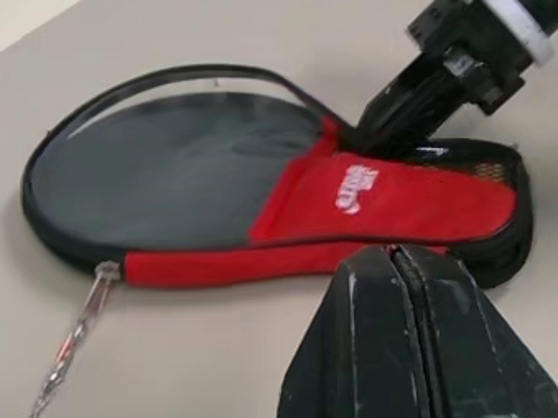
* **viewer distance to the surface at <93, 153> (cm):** 39.7
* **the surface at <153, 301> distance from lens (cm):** 31.5
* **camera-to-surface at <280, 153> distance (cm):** 37.3
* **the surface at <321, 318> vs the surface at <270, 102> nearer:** surface at <321, 318>
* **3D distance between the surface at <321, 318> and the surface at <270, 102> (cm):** 34.9
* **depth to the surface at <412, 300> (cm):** 7.5
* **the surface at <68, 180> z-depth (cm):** 37.8
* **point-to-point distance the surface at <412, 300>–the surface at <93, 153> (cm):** 34.8
